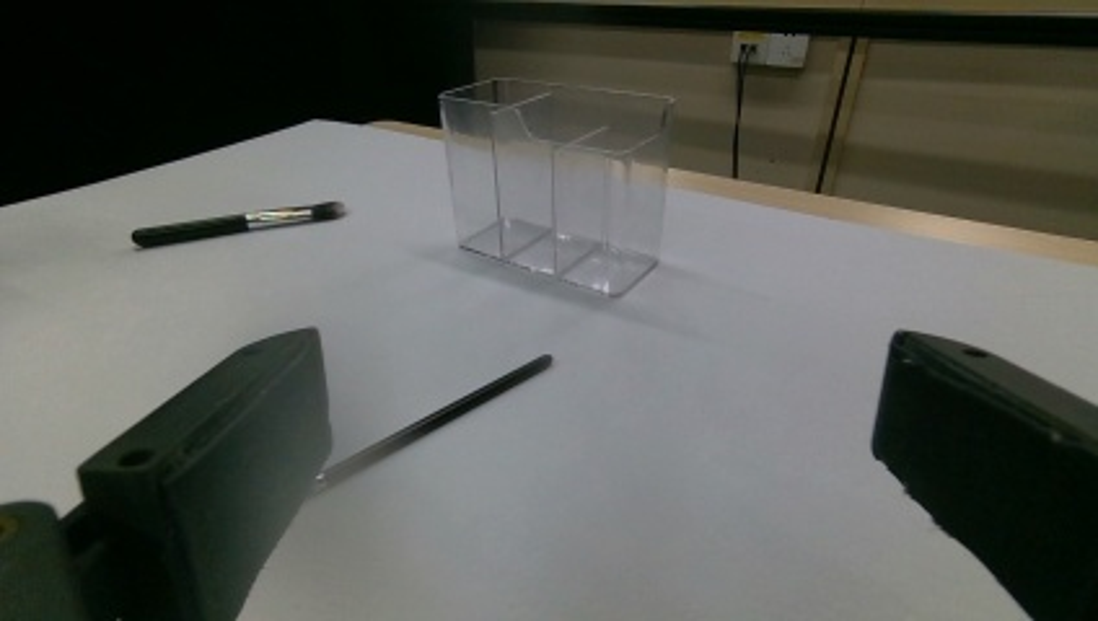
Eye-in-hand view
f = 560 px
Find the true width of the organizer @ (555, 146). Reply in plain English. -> The true width of the organizer @ (555, 146) is 13.1 cm.
